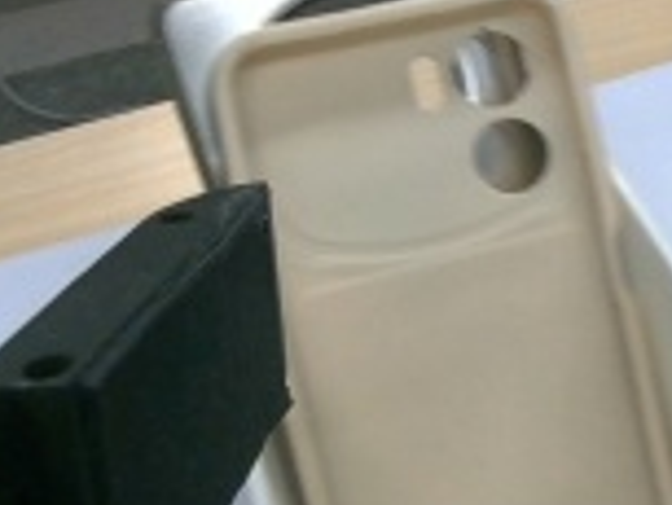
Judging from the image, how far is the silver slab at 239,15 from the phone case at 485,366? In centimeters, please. about 9.8 cm
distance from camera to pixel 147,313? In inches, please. about 3.1 in
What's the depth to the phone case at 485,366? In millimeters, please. about 228 mm
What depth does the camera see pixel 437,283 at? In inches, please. about 9.0 in
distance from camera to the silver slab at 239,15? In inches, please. about 8.5 in
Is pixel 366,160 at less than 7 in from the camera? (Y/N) N
